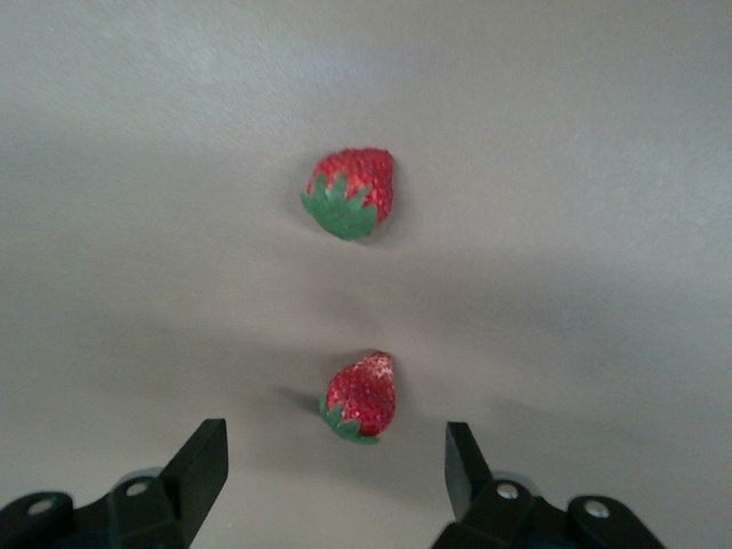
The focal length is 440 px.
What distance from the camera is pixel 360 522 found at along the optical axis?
21.3 centimetres

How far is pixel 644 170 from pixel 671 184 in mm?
13

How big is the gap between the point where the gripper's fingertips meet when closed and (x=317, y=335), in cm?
4.6

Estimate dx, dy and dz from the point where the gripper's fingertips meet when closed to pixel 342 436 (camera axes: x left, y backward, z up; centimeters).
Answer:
(0.0, -1.2, -0.4)

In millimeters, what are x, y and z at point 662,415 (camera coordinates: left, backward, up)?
(-131, -195, -62)

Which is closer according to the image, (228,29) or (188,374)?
(228,29)

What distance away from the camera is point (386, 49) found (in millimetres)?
166

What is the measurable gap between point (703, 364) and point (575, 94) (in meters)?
0.128

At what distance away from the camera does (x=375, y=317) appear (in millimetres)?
190

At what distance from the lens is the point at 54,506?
10.2 cm

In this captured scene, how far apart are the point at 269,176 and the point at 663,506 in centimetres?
23.3

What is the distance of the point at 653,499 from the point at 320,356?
16.9 centimetres

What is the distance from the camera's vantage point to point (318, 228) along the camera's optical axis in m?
0.182

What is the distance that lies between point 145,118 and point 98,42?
0.032 meters

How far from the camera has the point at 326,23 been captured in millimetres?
165

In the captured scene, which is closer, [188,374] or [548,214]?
[548,214]

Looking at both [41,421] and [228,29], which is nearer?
[228,29]

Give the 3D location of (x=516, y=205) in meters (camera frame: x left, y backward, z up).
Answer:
(-0.059, -0.177, 0.028)

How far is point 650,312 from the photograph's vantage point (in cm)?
18.5

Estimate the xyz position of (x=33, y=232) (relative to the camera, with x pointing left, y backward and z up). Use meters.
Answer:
(0.143, -0.186, 0.019)

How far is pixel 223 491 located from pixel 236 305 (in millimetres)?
94

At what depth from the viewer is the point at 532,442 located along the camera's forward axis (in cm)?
20.0

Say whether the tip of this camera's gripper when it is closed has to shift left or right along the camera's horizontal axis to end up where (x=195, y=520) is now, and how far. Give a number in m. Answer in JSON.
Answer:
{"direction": "left", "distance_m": 0.038}

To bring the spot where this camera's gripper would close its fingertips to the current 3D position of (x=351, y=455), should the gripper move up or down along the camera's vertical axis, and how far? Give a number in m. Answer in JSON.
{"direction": "down", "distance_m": 0.024}

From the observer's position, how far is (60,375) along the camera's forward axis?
201 millimetres
